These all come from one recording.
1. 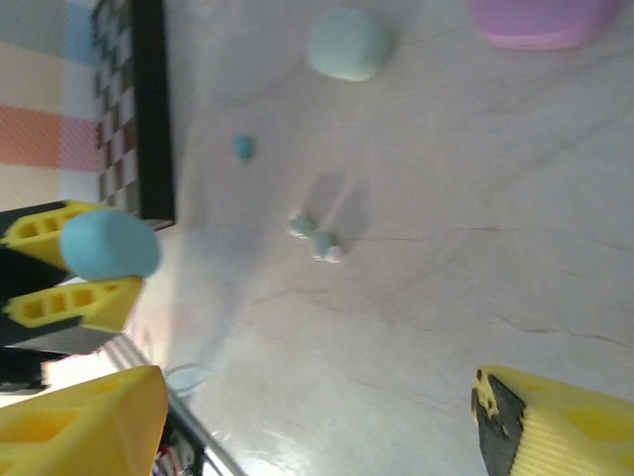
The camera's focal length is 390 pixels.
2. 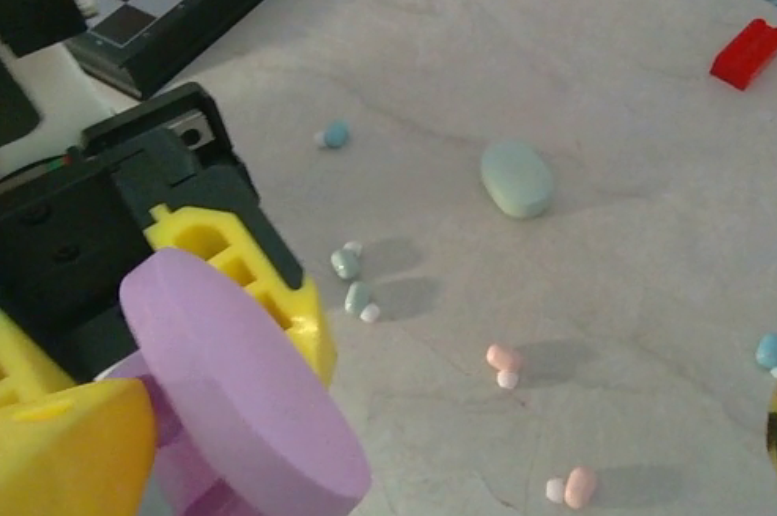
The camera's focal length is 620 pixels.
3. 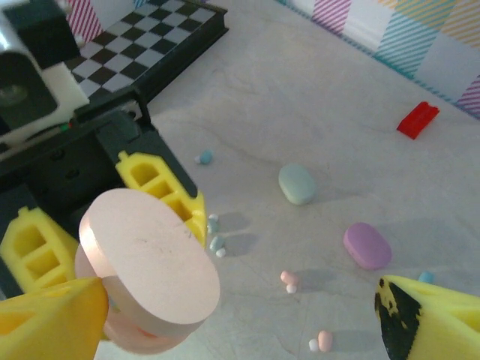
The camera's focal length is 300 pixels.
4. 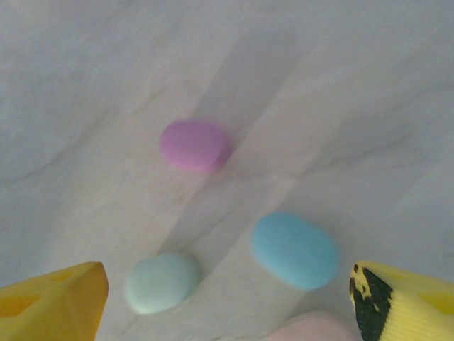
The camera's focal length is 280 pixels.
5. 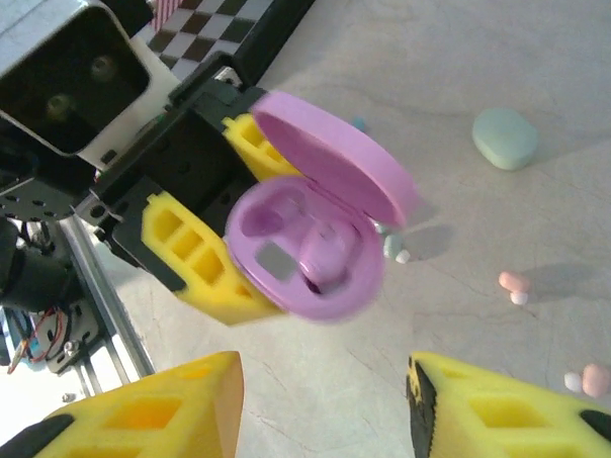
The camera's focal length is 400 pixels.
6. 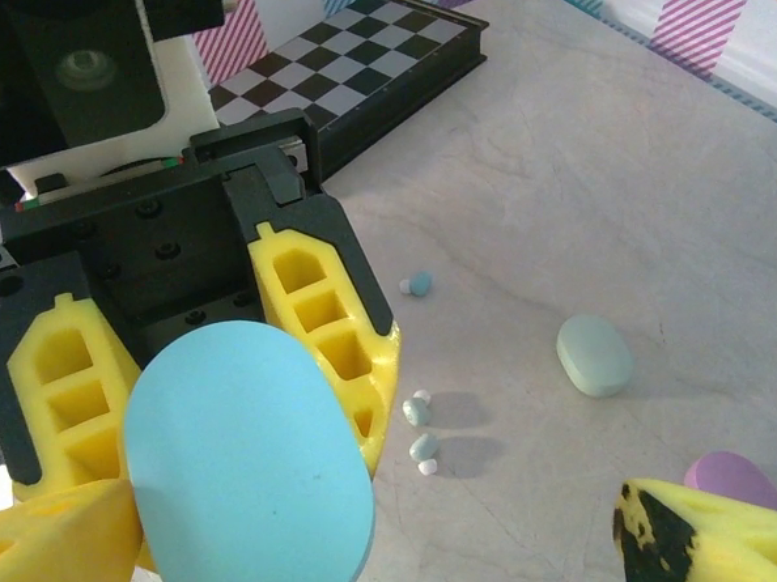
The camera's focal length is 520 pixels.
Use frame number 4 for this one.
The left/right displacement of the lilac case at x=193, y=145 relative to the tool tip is 2.7 cm to the left.
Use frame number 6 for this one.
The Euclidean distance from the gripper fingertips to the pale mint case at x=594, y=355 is 30.2 cm.
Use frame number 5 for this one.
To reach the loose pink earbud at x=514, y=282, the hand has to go right.
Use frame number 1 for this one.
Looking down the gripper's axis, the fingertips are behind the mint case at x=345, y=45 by 20.5 cm.
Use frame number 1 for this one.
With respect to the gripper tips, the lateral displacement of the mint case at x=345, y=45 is 1.8 cm to the right.
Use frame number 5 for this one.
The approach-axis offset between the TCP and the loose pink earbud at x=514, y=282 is 18.1 cm.
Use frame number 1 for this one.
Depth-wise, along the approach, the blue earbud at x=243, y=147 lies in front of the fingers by 29.1 cm.
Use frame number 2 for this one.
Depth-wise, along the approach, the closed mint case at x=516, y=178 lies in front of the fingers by 31.5 cm.
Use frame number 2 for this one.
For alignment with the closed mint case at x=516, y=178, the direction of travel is right.
